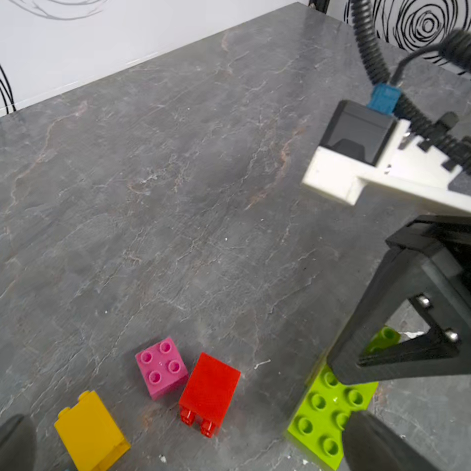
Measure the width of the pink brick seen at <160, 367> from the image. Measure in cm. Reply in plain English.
The span of the pink brick seen at <160, 367> from edge to edge is 3.2 cm.

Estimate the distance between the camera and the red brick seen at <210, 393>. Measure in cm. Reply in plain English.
The red brick seen at <210, 393> is at a depth of 23.6 cm.

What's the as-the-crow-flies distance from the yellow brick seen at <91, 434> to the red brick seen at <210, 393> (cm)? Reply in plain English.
A string stretched from the yellow brick seen at <91, 434> to the red brick seen at <210, 393> would measure 8.3 cm.

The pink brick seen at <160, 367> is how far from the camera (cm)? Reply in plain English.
The photo places the pink brick seen at <160, 367> at a depth of 25.9 cm.

